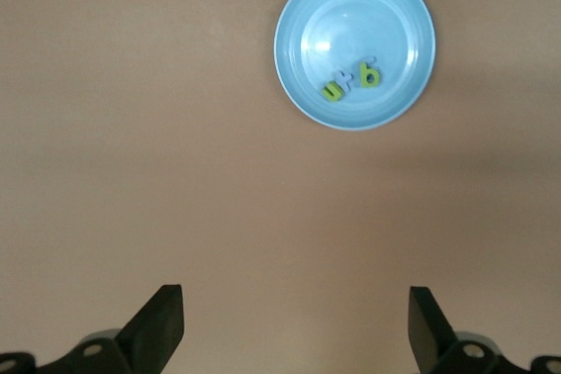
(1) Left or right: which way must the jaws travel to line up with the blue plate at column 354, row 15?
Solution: right
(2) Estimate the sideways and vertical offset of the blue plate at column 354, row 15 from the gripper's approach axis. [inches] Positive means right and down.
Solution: 2.1, -8.7
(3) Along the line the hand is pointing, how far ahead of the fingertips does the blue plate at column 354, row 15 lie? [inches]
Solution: 13.4
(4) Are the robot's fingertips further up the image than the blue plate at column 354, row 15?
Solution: no
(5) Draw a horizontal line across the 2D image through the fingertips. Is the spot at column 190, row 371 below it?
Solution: yes
